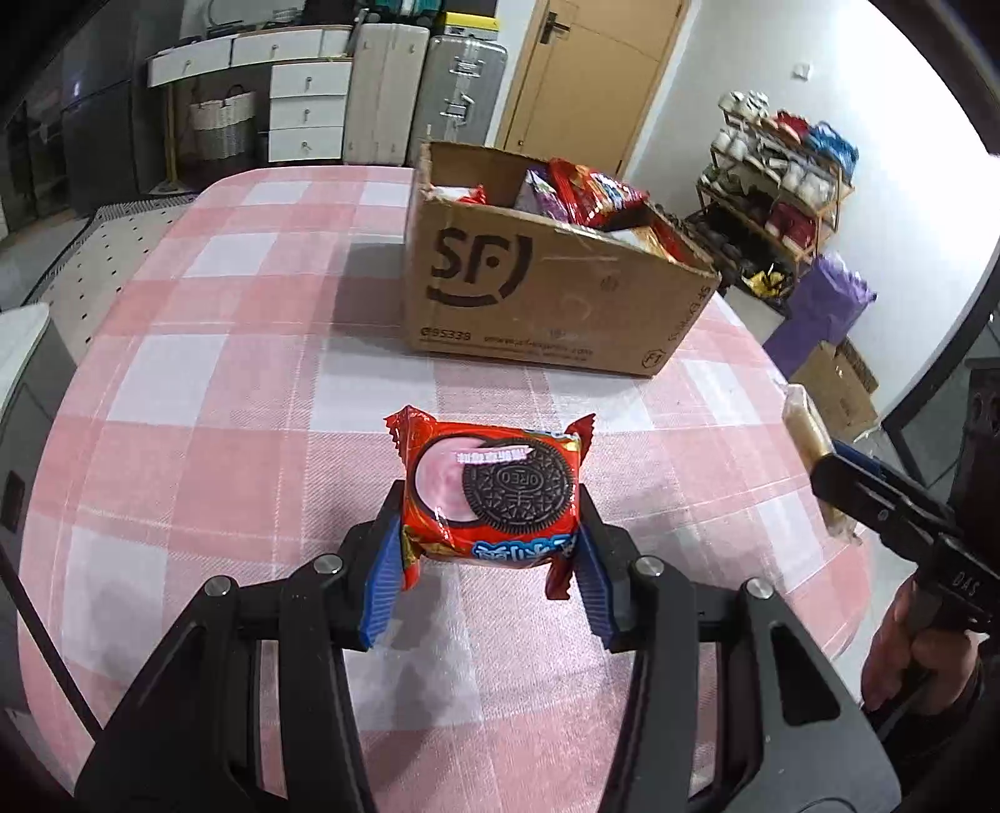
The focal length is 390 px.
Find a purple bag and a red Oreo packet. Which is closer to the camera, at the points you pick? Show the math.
Purple bag: at (814, 311), depth ≈ 115.8 cm
Red Oreo packet: at (487, 495), depth ≈ 10.4 cm
Comparison: 10.4 < 115.8
Answer: red Oreo packet
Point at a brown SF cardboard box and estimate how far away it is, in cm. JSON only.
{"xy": [501, 283], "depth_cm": 21.9}
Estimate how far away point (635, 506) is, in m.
0.217
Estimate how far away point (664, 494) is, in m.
0.229
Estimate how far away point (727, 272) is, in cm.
162.4
